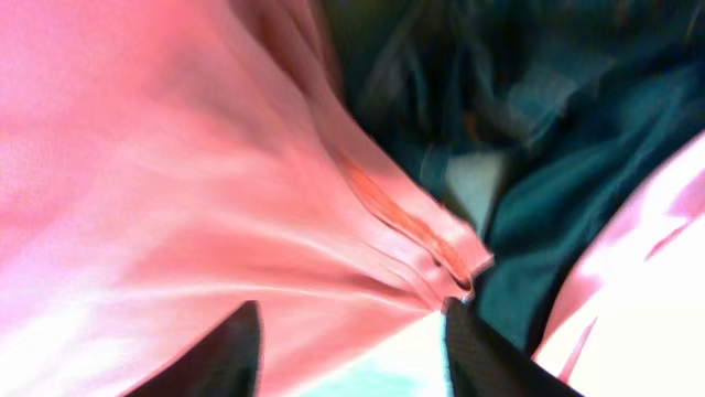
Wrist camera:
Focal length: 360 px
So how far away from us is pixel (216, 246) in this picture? 17.2 cm
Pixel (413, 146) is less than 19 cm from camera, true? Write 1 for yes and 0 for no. 1
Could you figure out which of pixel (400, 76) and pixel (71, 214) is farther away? pixel (71, 214)
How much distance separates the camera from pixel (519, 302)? 16.9 cm
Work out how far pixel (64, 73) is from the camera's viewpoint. 15.0 cm
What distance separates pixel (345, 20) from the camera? 14.2 cm
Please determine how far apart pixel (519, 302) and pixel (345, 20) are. 14.9 cm
